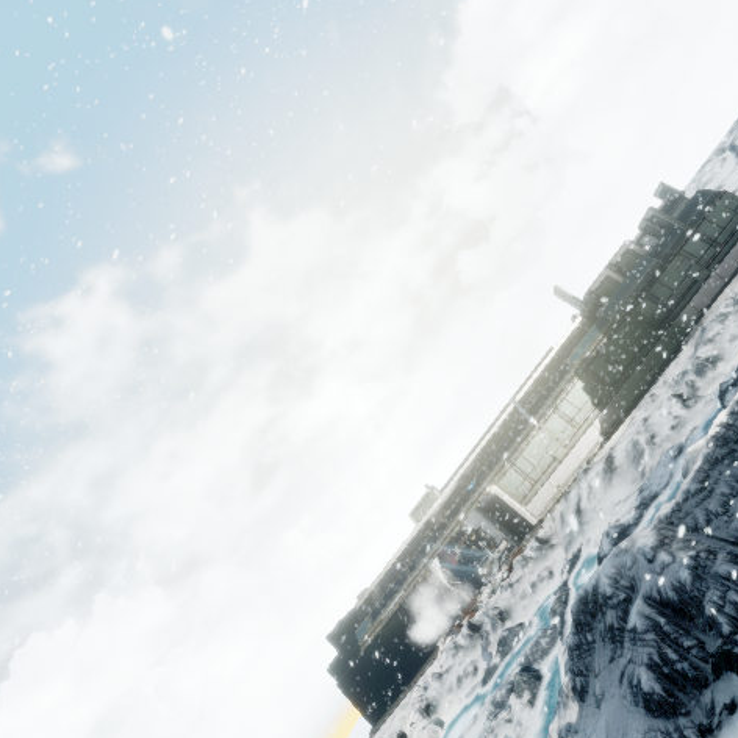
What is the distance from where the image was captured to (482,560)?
34880 mm

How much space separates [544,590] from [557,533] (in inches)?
129

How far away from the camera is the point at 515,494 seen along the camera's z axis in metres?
26.1

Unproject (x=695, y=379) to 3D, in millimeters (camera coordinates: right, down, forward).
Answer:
(12657, 302, 19422)

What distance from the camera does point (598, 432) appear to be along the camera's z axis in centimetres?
2480

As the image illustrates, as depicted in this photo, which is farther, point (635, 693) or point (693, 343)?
point (693, 343)

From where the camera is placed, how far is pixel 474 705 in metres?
20.0

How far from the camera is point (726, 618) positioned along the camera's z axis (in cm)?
822

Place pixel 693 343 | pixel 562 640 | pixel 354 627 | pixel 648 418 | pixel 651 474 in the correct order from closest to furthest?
pixel 562 640
pixel 651 474
pixel 648 418
pixel 693 343
pixel 354 627

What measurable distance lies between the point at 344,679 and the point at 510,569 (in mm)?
11669

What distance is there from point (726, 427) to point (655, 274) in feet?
54.2

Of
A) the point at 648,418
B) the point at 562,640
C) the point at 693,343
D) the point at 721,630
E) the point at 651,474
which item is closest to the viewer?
the point at 721,630

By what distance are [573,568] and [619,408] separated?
873cm

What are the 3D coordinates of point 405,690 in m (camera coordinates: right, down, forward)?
(1.94, 16.19, 27.30)

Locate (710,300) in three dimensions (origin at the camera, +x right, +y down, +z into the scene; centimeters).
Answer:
(1607, -328, 2315)

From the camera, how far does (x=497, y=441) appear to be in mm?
28647

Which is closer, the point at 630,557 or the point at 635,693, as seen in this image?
the point at 635,693

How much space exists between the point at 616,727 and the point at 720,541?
12.3 ft

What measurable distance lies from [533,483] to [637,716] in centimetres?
1718

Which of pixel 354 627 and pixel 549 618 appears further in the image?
pixel 354 627

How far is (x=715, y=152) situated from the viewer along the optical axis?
47.1m

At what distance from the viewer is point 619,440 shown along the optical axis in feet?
73.7

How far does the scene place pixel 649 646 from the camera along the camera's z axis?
356 inches
